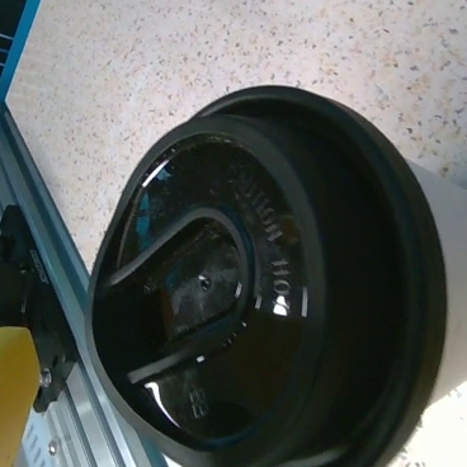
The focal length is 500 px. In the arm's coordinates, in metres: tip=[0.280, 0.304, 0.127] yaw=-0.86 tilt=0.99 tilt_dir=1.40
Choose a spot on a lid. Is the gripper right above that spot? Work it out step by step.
Lid: pixel (249, 302)
Spot straight below the gripper: (257, 352)
Error right in the image ≈ 0.000 m
Error up in the image ≈ 0.009 m
Image right, in the arm's axes = (cos(yaw), sin(yaw)) = (cos(-0.86), sin(-0.86)) = (0.652, -0.758)
Image up, in the arm's axes = (-sin(yaw), cos(yaw)) = (0.758, 0.652)
Move = error right × image right + error up × image up = 0.000 × (0.652, -0.758) + 0.009 × (0.758, 0.652) = (0.007, 0.006) m
Target = tip + move = (0.280, 0.304) + (0.007, 0.006) = (0.287, 0.310) m
Length of the move = √(0.007² + 0.006²) = 0.009 m
Lined up (within 0.02 m)? 0.009 < 0.02, so yes
